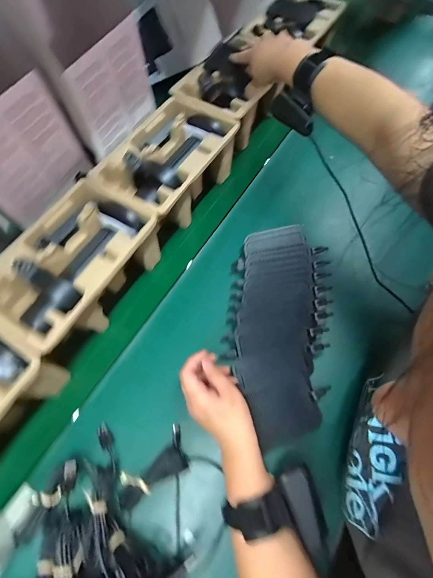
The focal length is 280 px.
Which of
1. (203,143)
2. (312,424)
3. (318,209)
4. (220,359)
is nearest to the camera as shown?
(312,424)

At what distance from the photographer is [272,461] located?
346 millimetres

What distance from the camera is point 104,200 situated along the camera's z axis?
1.342 feet

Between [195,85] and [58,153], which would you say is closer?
[58,153]

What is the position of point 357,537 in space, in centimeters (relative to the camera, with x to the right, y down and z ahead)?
(13.4, 23.4, 26.5)

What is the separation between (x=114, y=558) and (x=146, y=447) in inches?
4.86

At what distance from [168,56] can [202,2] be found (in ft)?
0.460

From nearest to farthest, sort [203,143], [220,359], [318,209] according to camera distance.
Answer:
[220,359] → [203,143] → [318,209]

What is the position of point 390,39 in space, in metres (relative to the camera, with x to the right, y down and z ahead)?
(0.432, -0.619, 0.698)

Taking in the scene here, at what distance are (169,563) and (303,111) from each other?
0.600 meters

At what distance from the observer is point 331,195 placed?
0.470m

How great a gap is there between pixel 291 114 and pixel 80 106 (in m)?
0.299

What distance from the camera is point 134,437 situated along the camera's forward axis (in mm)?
411

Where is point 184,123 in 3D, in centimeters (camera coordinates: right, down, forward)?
(-5.7, -28.9, 49.2)

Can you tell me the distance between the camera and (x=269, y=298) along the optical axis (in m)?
0.408

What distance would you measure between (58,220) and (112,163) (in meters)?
0.125

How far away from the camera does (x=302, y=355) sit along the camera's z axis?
38.8 centimetres

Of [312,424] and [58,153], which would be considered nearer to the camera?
[312,424]

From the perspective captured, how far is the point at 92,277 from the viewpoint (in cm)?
36.0

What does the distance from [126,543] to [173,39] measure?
792 millimetres

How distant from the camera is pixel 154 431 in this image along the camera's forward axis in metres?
0.425

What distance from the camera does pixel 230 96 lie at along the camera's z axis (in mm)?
520

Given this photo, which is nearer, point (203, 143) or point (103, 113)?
point (103, 113)
